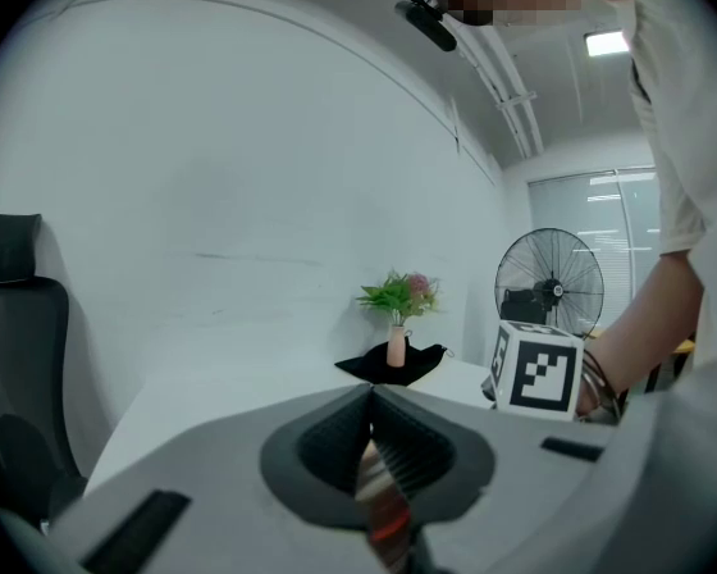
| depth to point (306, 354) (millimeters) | 537 |
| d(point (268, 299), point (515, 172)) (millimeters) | 3115 |
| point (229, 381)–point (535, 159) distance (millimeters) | 3436 |
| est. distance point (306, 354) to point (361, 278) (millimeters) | 298 |
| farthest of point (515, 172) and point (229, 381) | point (515, 172) |
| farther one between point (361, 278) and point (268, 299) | point (361, 278) |
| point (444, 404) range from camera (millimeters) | 78 |
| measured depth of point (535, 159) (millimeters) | 1636 |
